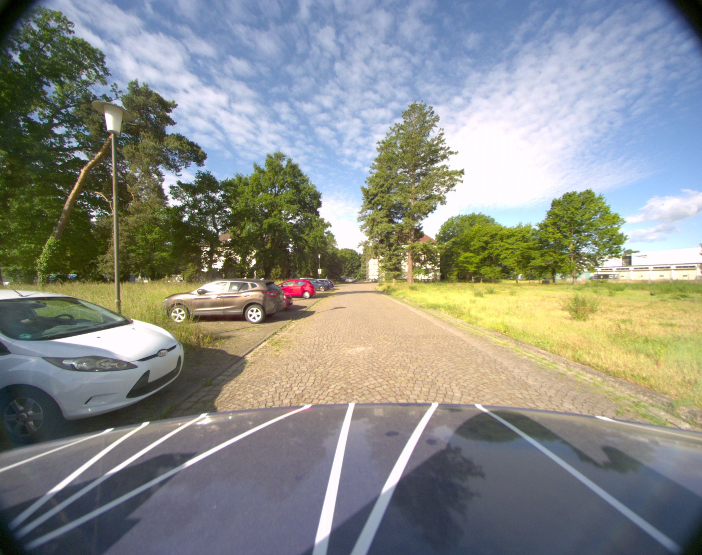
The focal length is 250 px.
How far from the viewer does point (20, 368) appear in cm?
245

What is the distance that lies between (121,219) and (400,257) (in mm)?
34637

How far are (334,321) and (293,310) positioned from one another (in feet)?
15.1

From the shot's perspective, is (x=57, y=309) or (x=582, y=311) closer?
(x=57, y=309)

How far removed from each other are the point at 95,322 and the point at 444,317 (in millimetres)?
9956

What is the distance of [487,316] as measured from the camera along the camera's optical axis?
29.4 feet

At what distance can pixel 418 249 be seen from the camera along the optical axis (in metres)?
34.2

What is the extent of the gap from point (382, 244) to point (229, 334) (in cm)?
4197

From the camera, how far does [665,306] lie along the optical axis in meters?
11.6

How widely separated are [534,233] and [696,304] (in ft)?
81.6

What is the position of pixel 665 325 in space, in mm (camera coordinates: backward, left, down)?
(-7556, -9595, 1370)

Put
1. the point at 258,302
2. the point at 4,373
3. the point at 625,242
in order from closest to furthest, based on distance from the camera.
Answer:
1. the point at 4,373
2. the point at 258,302
3. the point at 625,242

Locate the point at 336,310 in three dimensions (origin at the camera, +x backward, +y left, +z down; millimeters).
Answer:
(-12446, 821, 1525)

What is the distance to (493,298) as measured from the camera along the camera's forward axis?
17530 mm

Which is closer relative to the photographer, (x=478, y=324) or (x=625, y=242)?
(x=478, y=324)

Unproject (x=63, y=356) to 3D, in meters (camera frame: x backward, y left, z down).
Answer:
(-2.74, 3.21, 0.85)

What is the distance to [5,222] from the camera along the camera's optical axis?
64.1 feet

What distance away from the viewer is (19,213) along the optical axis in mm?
20589

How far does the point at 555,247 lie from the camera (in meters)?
30.6

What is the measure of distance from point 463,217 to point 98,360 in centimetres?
6980

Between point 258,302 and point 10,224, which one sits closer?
point 258,302

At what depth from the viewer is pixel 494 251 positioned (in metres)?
41.2

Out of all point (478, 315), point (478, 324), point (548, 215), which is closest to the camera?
point (478, 324)
